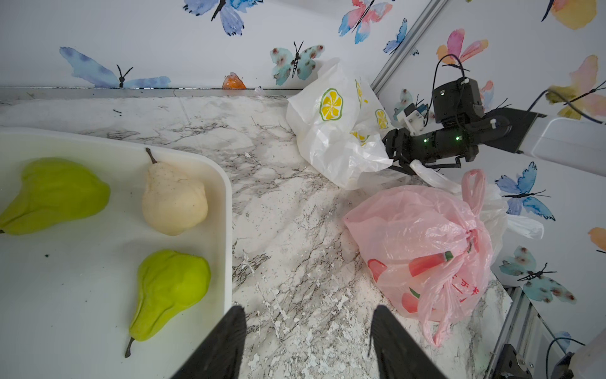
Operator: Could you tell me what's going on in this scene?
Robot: A tray of pears sits on a tabletop, with a couple of plastic bags nearby. Black gripper fingers reach in from the bottom edge, and another dark robotic gripper is over by the bags. Decorated walls surround the work area.
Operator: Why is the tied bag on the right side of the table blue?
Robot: The tied bag on the right is actually pink, not blue.
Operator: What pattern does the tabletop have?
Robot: Grey marble-like veining
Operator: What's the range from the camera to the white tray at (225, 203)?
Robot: Close to 27.8 centimetres.
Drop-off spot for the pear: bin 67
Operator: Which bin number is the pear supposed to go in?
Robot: The pear is supposed to go in bin 67.
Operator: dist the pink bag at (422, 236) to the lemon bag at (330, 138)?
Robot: About 23.3 centimetres, straight-line.
